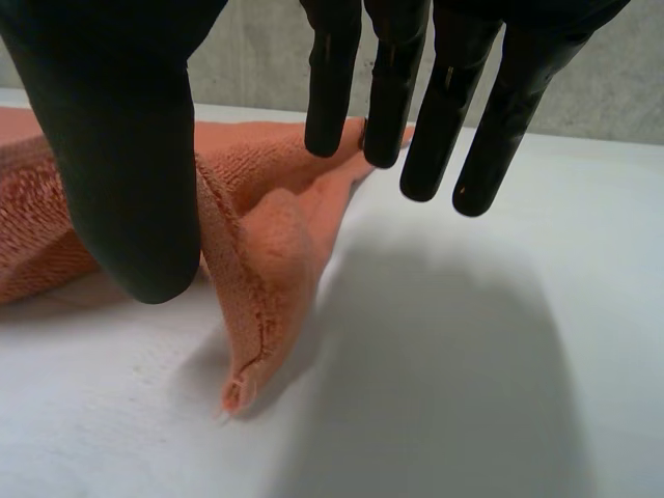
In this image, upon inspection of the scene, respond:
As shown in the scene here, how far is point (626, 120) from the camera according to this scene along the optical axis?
0.54 meters

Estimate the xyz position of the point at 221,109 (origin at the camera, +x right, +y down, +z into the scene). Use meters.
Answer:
(-0.172, -0.219, 0.657)

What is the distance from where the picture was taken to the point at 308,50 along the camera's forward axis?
0.61 m

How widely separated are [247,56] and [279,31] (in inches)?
2.60

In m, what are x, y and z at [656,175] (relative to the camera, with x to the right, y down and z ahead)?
(0.352, -0.075, 0.435)

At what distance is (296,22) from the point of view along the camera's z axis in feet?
1.97

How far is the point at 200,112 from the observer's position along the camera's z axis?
640 mm

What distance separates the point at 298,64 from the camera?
2.050 ft

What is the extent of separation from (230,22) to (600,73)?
0.53 meters

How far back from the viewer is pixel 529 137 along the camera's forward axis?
547 millimetres

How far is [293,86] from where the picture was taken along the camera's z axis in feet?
2.10

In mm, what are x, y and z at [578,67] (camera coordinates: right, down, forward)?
(327, -232, 529)

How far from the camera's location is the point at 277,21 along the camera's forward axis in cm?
60.7

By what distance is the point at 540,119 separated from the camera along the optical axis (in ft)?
1.86
